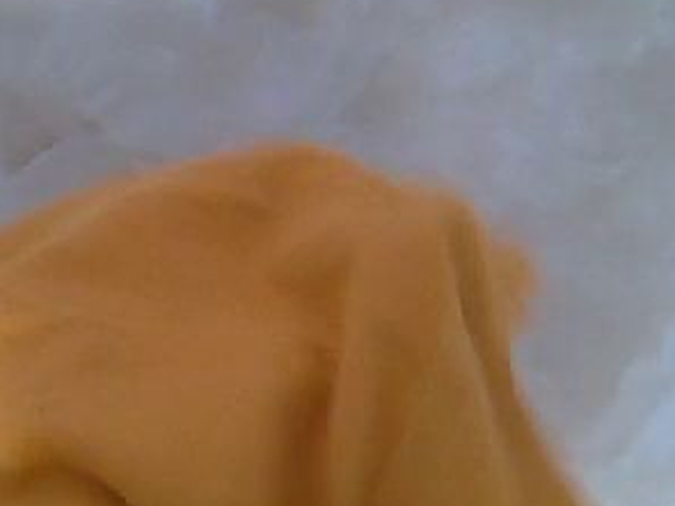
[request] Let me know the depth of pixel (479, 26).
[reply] approx. 0.256 m
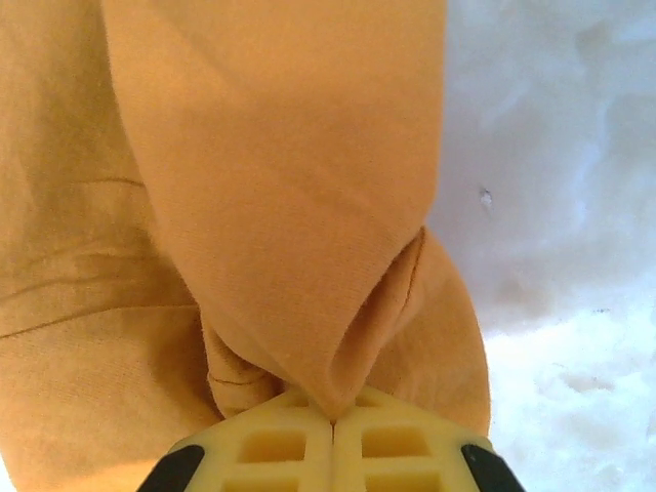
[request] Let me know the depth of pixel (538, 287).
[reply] approx. 0.136 m
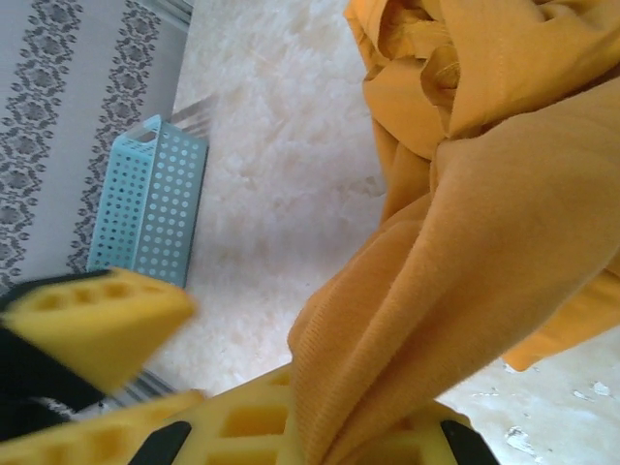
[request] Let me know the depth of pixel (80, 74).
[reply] approx. 0.679 m
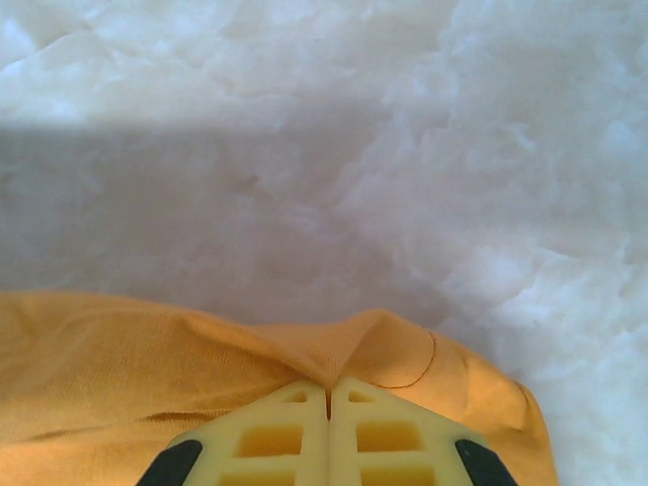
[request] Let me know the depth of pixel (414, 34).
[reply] approx. 0.213 m
